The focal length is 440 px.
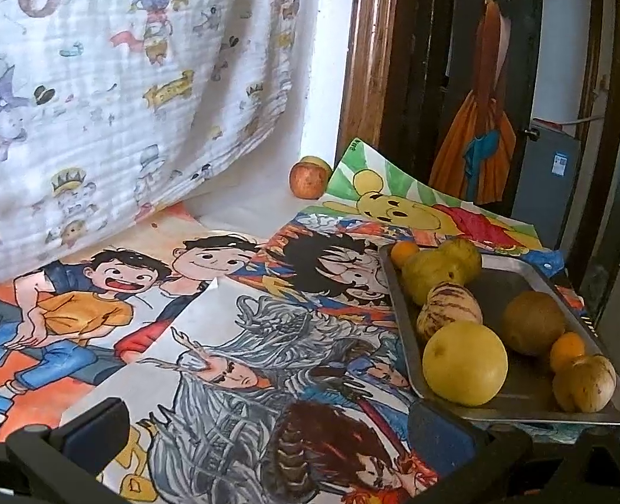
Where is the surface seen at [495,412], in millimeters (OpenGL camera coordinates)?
(119, -97, -245)

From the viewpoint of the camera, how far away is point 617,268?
59.67 inches

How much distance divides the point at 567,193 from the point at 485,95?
102.8cm

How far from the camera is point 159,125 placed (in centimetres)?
38.8

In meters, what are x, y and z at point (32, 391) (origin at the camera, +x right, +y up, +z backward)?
(-0.159, -0.078, -0.205)

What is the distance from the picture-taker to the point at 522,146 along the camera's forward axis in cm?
150.6

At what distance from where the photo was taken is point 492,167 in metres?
1.340

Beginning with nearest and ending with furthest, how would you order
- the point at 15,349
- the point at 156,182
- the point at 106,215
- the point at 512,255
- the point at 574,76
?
the point at 15,349
the point at 106,215
the point at 156,182
the point at 512,255
the point at 574,76

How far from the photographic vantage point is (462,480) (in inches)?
2.74

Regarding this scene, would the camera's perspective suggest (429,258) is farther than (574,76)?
No

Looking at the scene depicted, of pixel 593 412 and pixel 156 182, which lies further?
pixel 156 182

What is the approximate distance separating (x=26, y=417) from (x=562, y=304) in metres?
0.474

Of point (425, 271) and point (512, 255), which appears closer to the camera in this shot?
point (425, 271)

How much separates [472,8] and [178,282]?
106.0 cm

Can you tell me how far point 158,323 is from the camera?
1.009 feet

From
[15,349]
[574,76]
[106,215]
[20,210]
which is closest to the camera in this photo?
[15,349]

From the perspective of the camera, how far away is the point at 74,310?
0.300 m

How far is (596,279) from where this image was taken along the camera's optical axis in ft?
6.865

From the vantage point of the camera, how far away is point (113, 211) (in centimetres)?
36.7

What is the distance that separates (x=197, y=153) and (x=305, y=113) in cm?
35.4

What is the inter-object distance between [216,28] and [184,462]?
16.25 inches

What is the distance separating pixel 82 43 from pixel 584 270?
2.665 m

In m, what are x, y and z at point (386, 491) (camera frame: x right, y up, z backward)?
(0.039, -0.113, -0.186)
